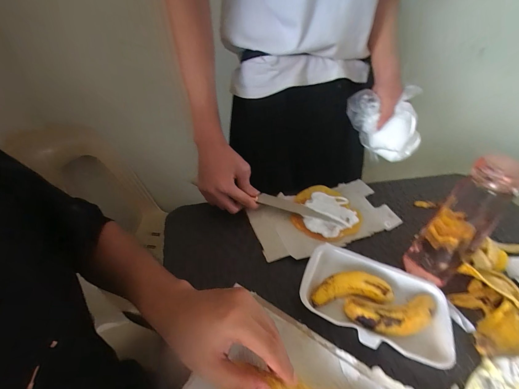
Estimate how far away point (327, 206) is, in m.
0.472
